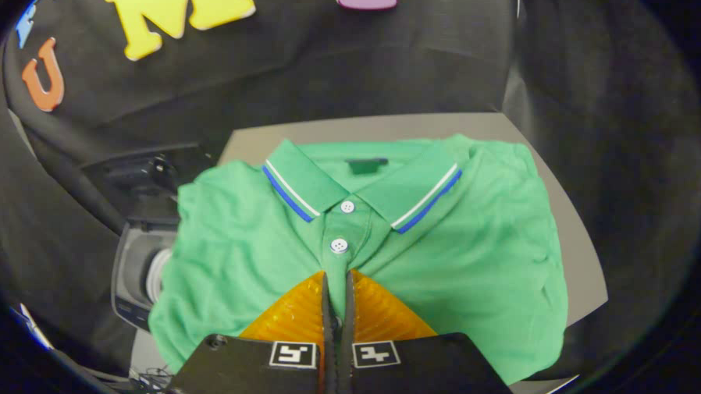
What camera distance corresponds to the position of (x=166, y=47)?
35.9 cm

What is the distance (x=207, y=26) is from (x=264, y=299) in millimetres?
597

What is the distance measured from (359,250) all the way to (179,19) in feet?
2.056

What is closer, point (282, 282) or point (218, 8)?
point (282, 282)

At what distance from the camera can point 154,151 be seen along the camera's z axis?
1.029 feet

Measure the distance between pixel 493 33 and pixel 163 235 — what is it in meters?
0.925

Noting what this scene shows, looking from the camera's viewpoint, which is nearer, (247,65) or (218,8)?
(218,8)

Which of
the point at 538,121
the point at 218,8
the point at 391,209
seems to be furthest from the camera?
the point at 538,121

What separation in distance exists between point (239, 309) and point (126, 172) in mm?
400

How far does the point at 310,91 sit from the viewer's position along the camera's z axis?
58.1cm

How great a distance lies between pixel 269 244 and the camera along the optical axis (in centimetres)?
16.3

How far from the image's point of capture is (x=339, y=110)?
645 millimetres

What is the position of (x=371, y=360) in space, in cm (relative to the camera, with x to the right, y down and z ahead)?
(0.7, 6.0, 6.2)

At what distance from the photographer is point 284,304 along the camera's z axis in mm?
107

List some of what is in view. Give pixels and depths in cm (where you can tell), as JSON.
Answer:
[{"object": "green polo shirt", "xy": [458, 241], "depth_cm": 15.4}, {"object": "grey table", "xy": [576, 258]}]

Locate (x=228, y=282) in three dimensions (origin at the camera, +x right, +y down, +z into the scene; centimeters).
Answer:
(-8.0, 6.8, 14.5)

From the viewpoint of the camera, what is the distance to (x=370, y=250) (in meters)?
0.154

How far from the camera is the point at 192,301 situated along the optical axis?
13.1 centimetres
